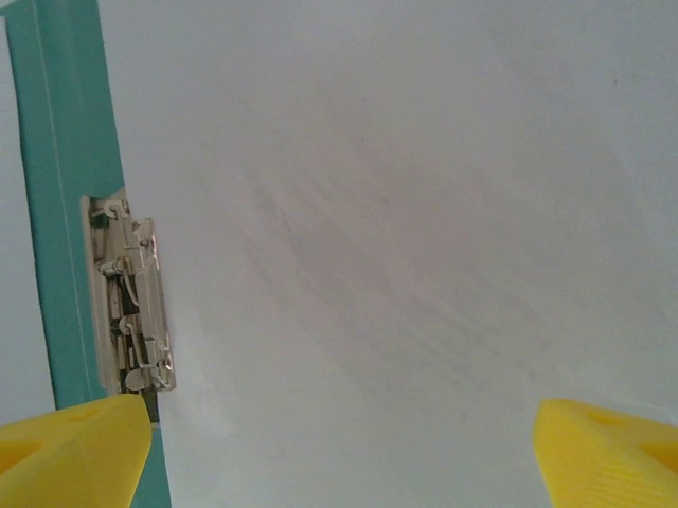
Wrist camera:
Tell me if the surface at (391,90) is nearer to the camera than 100 millimeters. Reply YES or NO.

NO

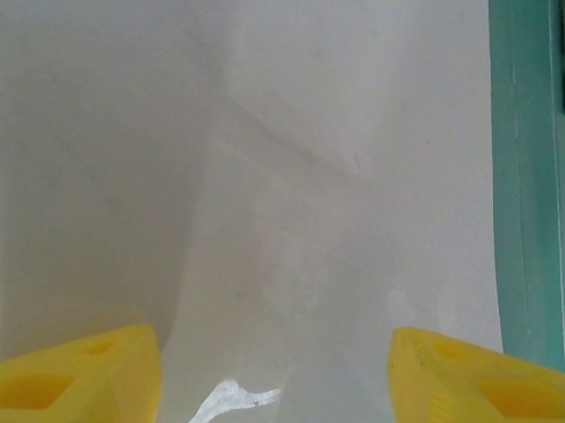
Tell me if the surface at (103,269) is nearer to the camera than 40 millimeters. Reply YES or NO.

NO

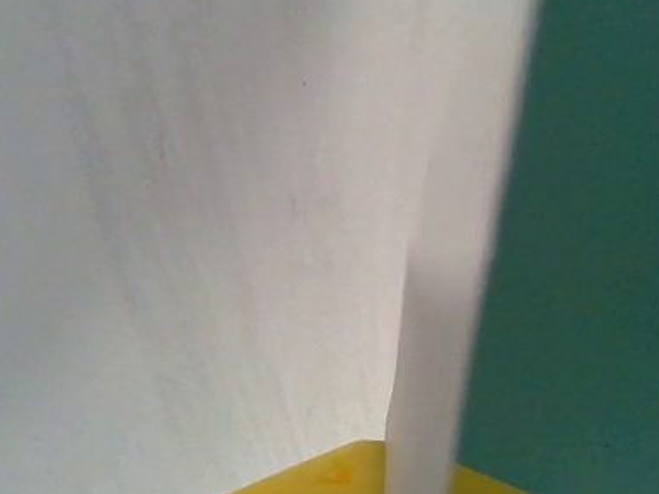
Tell me if the surface at (376,316) is nearer to the camera than 200 millimeters. Reply YES or NO.

YES

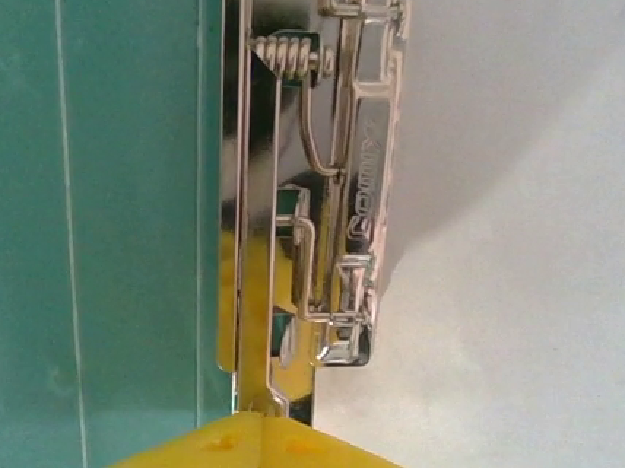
Tell me if the surface at (251,330) is nearer to the camera than 200 millimeters. Reply YES or NO.

YES

